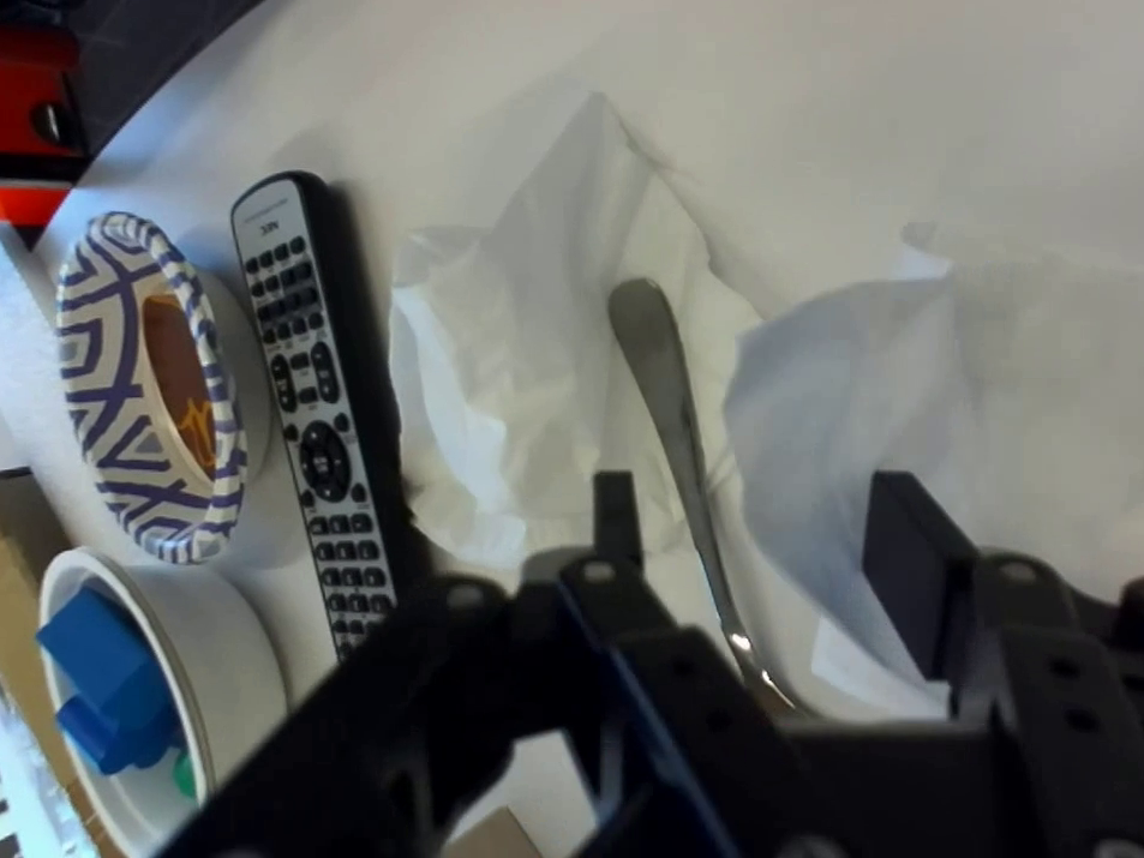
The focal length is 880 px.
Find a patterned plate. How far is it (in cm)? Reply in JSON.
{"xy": [173, 505], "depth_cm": 39.6}
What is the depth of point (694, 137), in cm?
22.0
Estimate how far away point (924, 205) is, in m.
0.189
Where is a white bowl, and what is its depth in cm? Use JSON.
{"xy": [193, 616], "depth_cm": 37.1}
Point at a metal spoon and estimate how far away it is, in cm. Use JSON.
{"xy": [642, 319], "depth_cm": 23.5}
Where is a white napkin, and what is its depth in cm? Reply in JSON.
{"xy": [525, 418], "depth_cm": 21.7}
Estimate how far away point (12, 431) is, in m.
0.542
